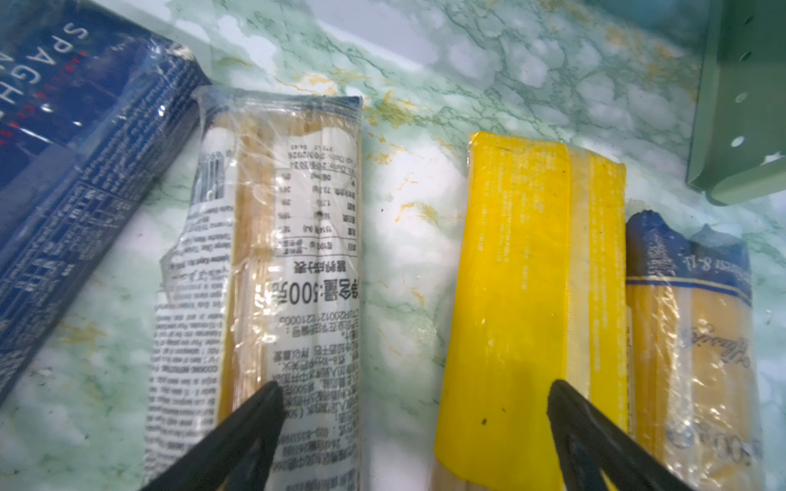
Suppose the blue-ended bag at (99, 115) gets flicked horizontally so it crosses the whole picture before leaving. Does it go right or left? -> Right
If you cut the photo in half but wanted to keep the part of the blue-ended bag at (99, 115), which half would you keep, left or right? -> Left
